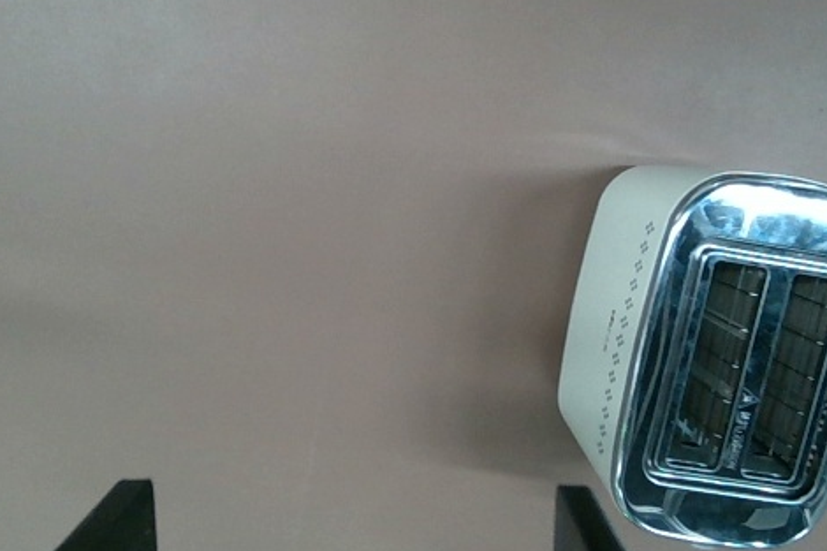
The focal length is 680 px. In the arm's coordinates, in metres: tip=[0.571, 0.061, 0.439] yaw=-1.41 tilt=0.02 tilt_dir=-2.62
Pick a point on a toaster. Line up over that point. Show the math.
Toaster: at (731, 293)
Where the gripper would land: (385, 252)
Offset right in the picture ≈ 0.234 m
Offset up in the picture ≈ -0.011 m
Picture right, in the arm's axes = (cos(yaw), sin(yaw)) = (cos(-1.41), sin(-1.41)) = (0.160, -0.987)
Picture up, in the arm's axes = (-sin(yaw), cos(yaw)) = (0.987, 0.160)
Move = offset right × picture right + offset up × picture up = 0.234 × (0.160, -0.987) + (-0.011) × (0.987, 0.160) = (0.027, -0.233) m
Target = tip + move = (0.571, 0.061) + (0.027, -0.233) = (0.598, -0.172) m
Distance to move = √(0.027² + (-0.233)²) = 0.235 m
Already lined up (within 0.02 m)? 0.235 ≥ 0.02, so no
